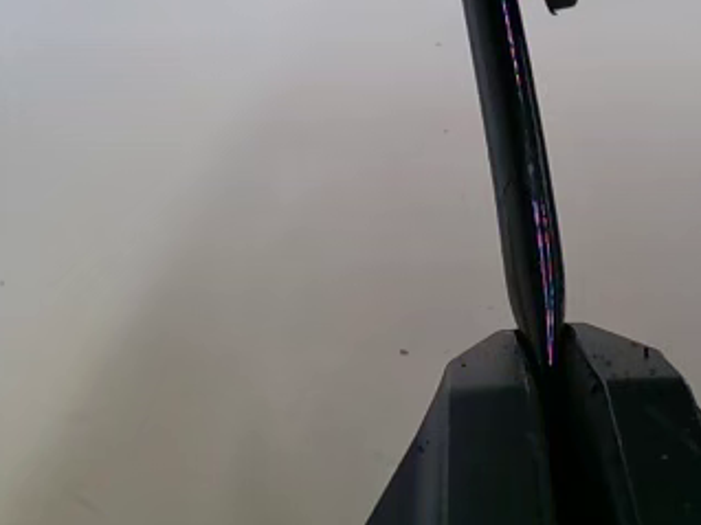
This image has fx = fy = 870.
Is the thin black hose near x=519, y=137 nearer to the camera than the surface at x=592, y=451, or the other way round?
surface at x=592, y=451

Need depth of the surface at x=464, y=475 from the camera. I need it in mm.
67

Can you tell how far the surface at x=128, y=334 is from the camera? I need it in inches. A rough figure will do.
9

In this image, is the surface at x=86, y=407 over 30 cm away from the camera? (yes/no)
No

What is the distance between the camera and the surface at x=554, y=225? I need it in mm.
98

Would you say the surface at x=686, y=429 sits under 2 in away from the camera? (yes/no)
No

